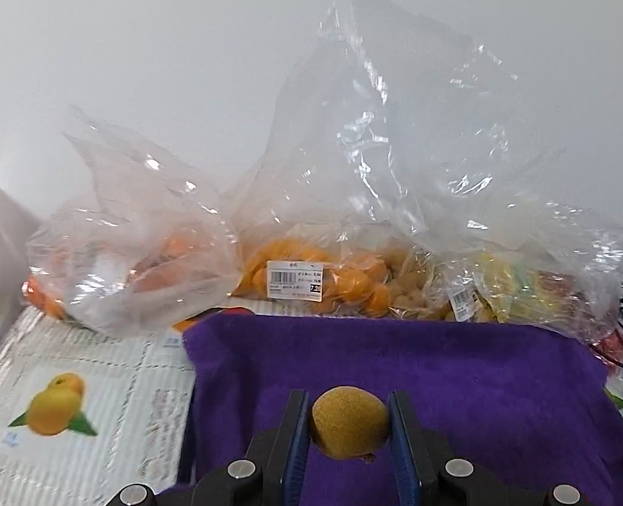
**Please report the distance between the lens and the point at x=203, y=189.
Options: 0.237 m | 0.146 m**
0.237 m

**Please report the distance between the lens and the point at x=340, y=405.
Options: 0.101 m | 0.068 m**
0.101 m

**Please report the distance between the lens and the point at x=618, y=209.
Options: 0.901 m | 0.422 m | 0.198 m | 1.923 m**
0.422 m

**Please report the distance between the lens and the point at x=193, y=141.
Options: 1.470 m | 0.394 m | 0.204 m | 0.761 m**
0.394 m

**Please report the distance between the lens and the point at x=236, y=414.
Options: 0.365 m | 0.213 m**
0.213 m

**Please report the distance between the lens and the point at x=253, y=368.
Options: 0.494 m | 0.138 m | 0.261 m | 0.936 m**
0.261 m

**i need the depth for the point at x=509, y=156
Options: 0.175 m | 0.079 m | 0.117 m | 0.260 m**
0.260 m

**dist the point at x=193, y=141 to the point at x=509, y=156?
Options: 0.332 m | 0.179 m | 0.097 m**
0.332 m

